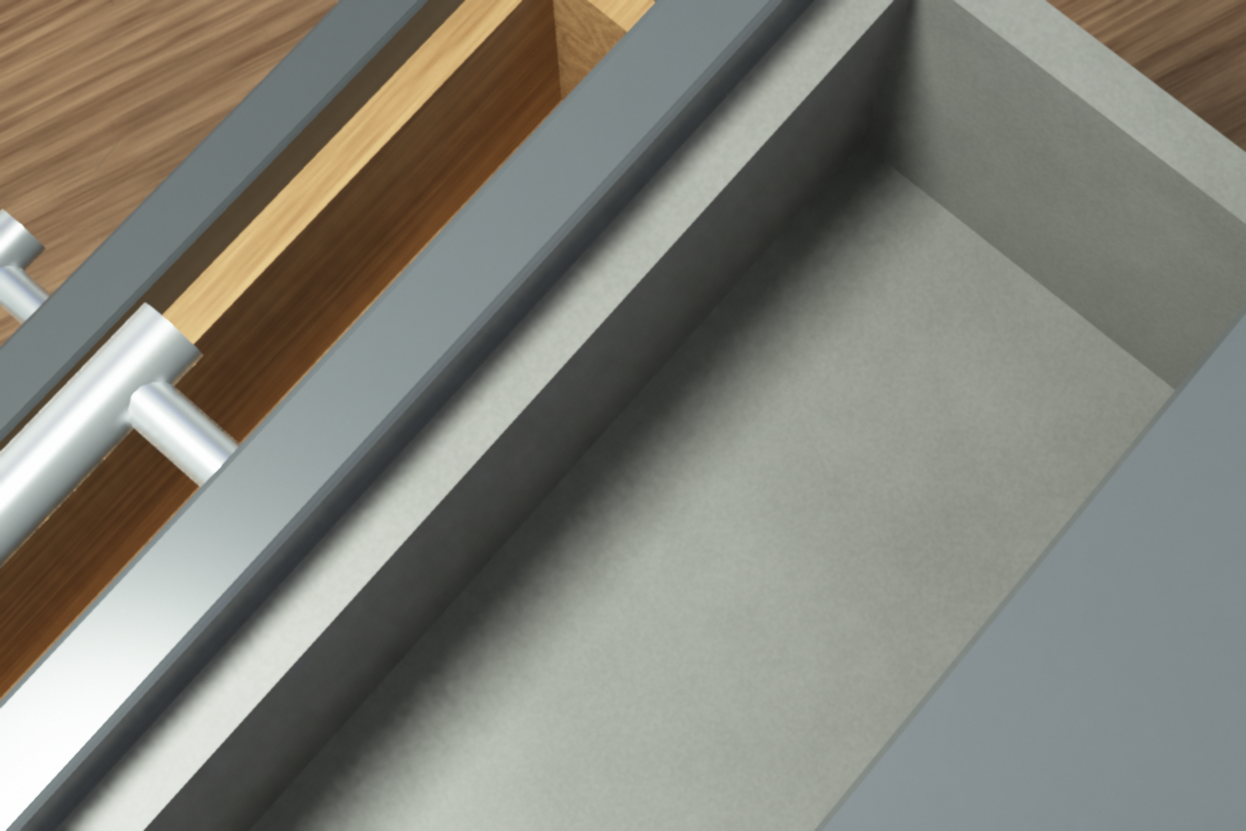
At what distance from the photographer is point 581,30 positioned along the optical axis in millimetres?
355

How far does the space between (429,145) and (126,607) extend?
162 mm

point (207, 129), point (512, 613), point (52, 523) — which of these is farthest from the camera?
point (207, 129)

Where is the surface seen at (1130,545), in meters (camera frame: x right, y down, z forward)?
(0.056, 0.014, 0.199)

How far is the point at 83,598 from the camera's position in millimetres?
368

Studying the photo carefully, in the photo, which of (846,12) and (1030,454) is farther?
(1030,454)

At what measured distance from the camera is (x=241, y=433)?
1.241ft

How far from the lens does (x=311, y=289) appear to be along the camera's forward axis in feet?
1.159

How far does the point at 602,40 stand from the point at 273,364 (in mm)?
92

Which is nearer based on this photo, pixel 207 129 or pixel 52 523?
pixel 52 523

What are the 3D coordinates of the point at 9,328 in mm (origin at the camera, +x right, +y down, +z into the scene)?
(-167, -24, 493)

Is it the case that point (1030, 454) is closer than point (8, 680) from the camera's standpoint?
Yes

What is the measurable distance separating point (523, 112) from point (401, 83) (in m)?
0.052

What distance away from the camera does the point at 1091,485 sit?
28.8cm

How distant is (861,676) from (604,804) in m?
0.044

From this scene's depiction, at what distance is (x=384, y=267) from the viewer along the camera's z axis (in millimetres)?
379

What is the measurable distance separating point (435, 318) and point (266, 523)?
31 mm

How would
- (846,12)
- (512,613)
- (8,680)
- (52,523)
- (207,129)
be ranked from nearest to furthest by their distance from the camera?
(846,12) < (512,613) < (52,523) < (8,680) < (207,129)

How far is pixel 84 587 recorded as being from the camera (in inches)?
14.34

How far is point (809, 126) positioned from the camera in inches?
10.04

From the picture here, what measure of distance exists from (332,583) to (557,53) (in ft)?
0.592

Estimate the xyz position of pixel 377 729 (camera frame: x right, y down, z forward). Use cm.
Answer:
(-3.8, 4.8, 28.0)

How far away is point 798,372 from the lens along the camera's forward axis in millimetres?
293
